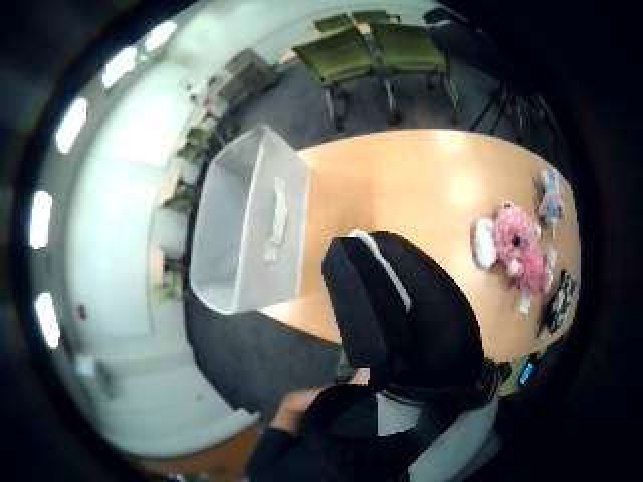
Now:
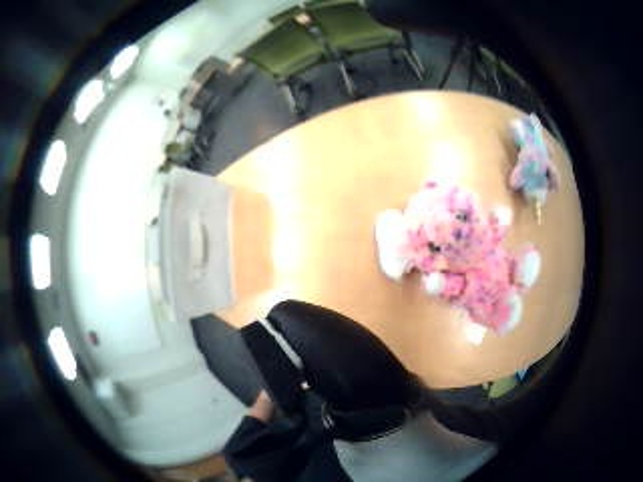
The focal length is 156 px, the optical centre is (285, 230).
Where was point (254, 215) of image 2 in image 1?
[342, 202]
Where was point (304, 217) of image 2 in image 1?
[405, 210]
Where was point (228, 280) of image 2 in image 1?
[296, 269]
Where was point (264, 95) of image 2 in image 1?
[298, 97]
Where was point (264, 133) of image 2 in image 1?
[295, 133]
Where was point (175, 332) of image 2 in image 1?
[168, 320]
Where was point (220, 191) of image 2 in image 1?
[301, 171]
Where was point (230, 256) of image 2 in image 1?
[301, 242]
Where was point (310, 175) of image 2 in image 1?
[411, 173]
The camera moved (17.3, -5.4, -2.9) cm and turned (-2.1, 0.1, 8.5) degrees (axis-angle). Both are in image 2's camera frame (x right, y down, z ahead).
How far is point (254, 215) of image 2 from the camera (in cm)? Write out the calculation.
In image 1: (342, 202)
Lens distortion: small
With the camera's turn undone = (342, 202) rotated by (2.1, -0.1, -8.5) degrees = (337, 188)
Disparity in x = 337 - 254 = 83 px
Pixels from centre = 337 - 285 = 52 px
Depth = (focal length × move right - pixels from centre × move ahead) / disparity = (156 × 17.3 - 52 × (-2.9)) / 83 = (2698.8 - (-150.8)) / 83 = 2849.6 / 83 = 34.3 cm
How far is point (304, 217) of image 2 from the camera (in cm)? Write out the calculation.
In image 1: (405, 210)
Lens distortion: too large to triangulate
Depth by eye ≈ 26.2 cm
